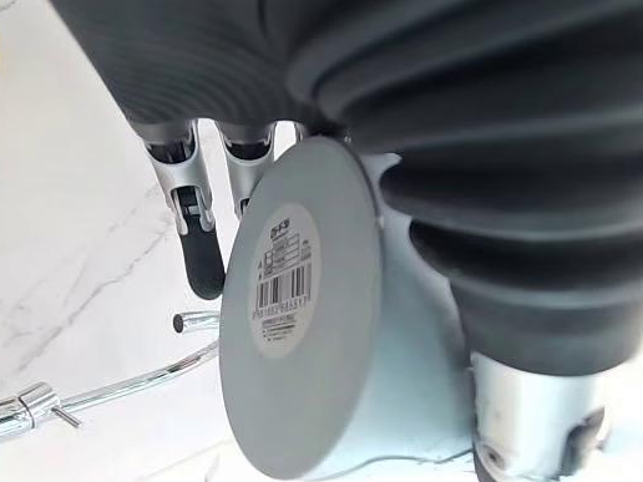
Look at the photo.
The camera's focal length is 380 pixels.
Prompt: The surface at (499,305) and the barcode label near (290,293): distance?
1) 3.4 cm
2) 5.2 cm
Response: 2)

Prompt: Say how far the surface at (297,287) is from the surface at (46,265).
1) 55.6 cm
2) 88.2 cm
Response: 1)

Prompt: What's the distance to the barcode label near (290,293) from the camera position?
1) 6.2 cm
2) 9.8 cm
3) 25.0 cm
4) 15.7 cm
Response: 2)

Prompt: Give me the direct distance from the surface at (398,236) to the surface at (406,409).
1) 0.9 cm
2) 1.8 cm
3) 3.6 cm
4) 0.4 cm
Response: 3)

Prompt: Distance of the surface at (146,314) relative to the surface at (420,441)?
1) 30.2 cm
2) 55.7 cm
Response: 2)

